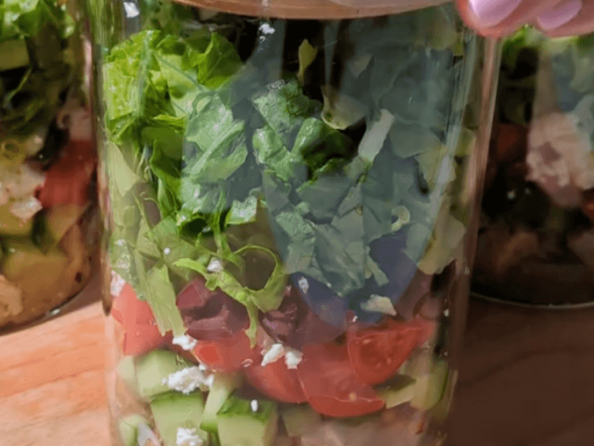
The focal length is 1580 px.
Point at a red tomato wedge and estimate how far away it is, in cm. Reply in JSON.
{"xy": [385, 347], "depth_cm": 40.7}
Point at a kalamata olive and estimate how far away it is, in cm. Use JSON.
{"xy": [210, 311], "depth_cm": 40.4}
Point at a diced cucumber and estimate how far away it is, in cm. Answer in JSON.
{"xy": [247, 427], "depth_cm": 41.0}
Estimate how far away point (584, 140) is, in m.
0.497
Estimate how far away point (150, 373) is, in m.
0.426
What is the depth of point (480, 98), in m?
0.417
